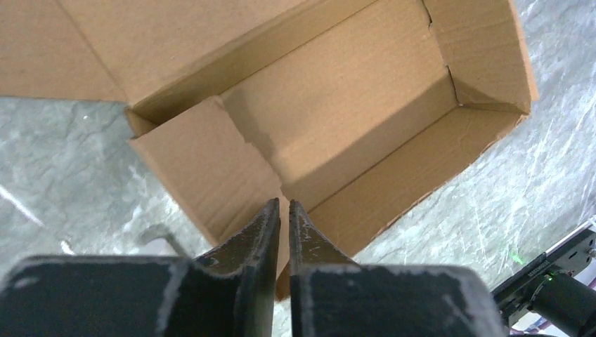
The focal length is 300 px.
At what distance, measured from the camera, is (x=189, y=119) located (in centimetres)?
12.3

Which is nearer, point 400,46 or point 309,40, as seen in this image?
point 309,40

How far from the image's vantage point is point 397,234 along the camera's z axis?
0.265 meters

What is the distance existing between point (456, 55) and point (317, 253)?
0.569ft

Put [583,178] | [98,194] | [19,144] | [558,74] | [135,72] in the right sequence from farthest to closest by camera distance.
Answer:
[583,178] → [558,74] → [98,194] → [19,144] → [135,72]

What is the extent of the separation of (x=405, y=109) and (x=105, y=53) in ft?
0.556

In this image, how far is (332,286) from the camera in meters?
0.033

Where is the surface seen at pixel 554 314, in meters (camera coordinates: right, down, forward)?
(0.310, 0.175, 0.362)

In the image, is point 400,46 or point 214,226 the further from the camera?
point 400,46

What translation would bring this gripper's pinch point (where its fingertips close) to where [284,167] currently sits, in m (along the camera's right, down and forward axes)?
(-0.002, -0.019, 0.040)

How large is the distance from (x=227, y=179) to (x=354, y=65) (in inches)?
4.29

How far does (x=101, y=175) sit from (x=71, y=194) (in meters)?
0.018

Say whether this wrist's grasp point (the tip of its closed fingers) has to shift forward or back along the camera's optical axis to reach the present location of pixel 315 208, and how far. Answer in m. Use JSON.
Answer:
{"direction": "forward", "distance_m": 0.039}

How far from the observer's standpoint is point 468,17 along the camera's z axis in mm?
172

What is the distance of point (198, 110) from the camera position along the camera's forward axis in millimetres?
127

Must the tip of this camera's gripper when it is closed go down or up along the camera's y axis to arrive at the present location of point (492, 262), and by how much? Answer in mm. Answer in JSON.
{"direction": "down", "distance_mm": 88}

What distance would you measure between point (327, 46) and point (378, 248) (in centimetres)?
17.2

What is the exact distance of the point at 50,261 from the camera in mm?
34

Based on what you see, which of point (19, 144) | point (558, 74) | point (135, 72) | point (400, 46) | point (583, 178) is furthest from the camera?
point (583, 178)

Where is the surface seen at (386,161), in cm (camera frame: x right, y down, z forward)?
(5.8, -0.6, 19.7)

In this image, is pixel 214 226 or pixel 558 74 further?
pixel 558 74

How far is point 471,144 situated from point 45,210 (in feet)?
0.769

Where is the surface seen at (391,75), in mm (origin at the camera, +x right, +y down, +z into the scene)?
(60, -61, 195)

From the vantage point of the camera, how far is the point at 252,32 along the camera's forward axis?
12.5 cm

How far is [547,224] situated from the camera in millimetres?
361

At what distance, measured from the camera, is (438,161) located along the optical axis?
0.576 ft

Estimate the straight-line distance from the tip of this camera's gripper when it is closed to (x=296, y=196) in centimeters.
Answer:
4.5
